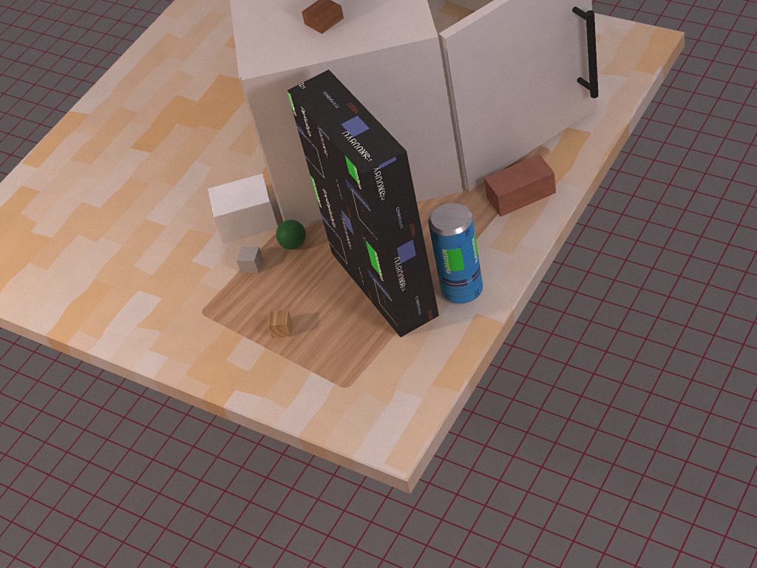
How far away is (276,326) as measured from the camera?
1687mm

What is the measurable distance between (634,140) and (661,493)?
2.765 ft

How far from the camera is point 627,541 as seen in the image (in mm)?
2178

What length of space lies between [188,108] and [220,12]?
226mm

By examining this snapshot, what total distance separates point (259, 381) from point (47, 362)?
1.086 meters

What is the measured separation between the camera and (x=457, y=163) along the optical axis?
5.840ft

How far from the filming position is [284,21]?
1.692 metres

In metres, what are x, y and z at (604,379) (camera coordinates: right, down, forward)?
(0.399, 0.169, 2.392)

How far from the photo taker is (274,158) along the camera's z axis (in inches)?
68.03

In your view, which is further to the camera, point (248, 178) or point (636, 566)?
point (636, 566)

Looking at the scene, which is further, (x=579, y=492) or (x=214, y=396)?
(x=579, y=492)

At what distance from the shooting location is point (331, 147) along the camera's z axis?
4.983 feet

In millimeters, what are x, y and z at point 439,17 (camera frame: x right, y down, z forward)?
(94, -409, 2074)

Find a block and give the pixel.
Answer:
[322,15]

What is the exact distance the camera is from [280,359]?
1.681 meters

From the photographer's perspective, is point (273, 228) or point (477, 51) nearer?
point (477, 51)

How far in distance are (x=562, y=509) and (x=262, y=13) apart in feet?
3.261

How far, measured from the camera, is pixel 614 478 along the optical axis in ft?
7.407

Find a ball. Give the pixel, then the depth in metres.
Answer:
(290,234), 1.771 metres
